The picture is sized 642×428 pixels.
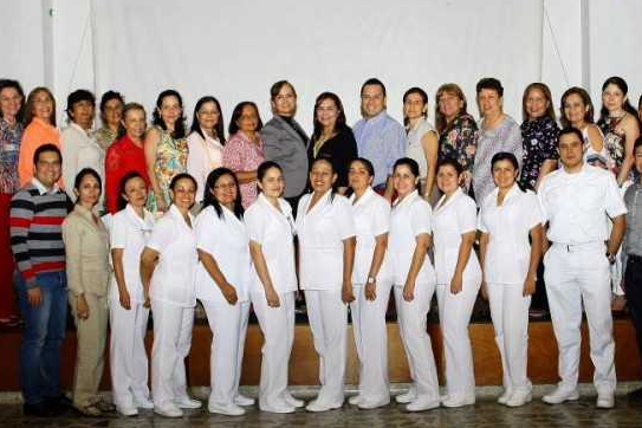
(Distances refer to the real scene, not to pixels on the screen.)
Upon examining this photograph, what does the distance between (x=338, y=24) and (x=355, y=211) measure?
335cm

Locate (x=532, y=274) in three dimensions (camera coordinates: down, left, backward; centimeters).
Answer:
(34, -120, -478)

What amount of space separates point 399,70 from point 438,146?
2.51m

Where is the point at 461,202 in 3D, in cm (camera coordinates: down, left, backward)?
(-6, -80, -485)

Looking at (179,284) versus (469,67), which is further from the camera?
(469,67)

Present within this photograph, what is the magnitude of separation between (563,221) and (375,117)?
55.9 inches

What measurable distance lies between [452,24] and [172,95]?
10.6ft

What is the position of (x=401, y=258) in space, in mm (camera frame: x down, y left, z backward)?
(256, -465, -4918)

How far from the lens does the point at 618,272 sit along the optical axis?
206 inches

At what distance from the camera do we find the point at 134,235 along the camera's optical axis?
4944mm

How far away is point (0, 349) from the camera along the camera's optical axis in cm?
534

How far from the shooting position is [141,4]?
7.81m

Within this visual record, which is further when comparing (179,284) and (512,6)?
(512,6)

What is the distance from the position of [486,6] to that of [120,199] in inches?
157

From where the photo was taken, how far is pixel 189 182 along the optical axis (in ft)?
16.0

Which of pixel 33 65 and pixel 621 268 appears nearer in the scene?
pixel 621 268

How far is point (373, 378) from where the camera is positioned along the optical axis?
492 cm

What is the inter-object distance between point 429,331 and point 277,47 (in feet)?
11.8

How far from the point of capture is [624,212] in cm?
475

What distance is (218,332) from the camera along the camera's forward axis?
4.90 meters

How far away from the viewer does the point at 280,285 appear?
4894 mm
